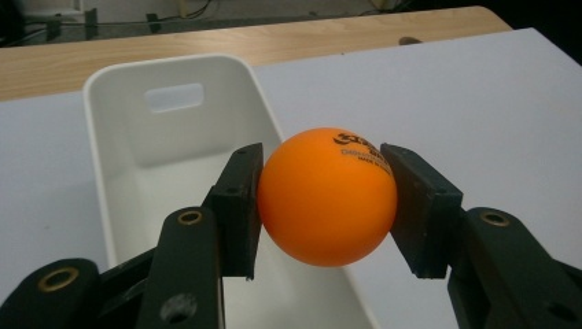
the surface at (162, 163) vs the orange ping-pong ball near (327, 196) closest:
orange ping-pong ball near (327, 196)
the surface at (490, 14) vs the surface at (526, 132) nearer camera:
surface at (526, 132)
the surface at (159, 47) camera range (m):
0.367
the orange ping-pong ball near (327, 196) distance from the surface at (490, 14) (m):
0.682
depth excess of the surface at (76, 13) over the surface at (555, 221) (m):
1.110
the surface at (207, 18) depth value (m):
1.500
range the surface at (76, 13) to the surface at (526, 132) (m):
1.815
